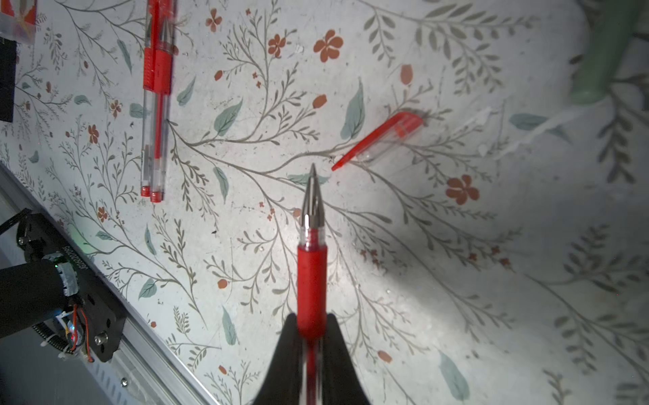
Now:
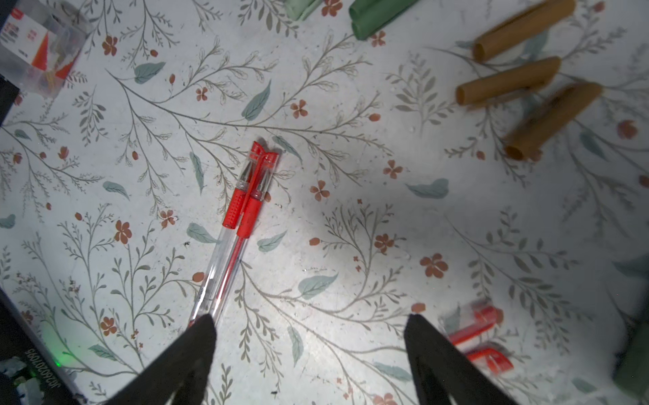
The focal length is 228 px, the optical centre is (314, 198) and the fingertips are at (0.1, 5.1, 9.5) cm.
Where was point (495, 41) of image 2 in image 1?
out of view
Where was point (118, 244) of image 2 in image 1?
[93, 145]
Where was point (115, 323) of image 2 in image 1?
[105, 210]
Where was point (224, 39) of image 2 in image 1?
out of view
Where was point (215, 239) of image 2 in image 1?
[149, 111]
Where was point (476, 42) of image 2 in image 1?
out of view
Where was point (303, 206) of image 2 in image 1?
[203, 44]
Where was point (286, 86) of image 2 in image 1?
out of view
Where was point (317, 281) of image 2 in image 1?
[227, 114]
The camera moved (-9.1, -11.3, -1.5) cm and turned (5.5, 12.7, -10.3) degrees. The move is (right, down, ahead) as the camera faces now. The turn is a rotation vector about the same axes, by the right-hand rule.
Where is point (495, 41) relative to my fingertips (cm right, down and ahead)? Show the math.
In image 1: out of view, so can't triangulate
Depth ≈ 14.7 cm
Right of the camera ≈ 11.8 cm
Down from the camera ≈ -9.5 cm
Offset = (right, down, depth) − fingertips = (11.8, -9.5, 14.7) − (0.1, 5.1, 9.5) = (11.7, -14.6, 5.2) cm
Between the fingers? no
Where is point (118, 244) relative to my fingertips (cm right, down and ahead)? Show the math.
In image 1: (93, 145)
Lens distortion: small
Corrected for the turn = (93, 145) rotated by (-5.5, -12.7, 10.3) degrees = (-7, 102)
Disparity in y = 102 − 244 = -142 px
Pixels from centre = 102 − 198 = -96 px
Depth = (focal length × move down − pixels from centre × move ahead) ÷ disparity = (228 × (-11.3) − (-96) × (-1.5)) ÷ (-142) = (-2576.4 − 144) ÷ (-142) = -2720.4 ÷ (-142) = 19.2 cm
Right of the camera ≈ -16.5 cm
Down from the camera ≈ 3.6 cm
Offset = (right, down, depth) − fingertips = (-16.5, 3.6, 19.2) − (0.1, 5.1, 9.5) = (-16.6, -1.5, 9.7) cm
Between the fingers? no
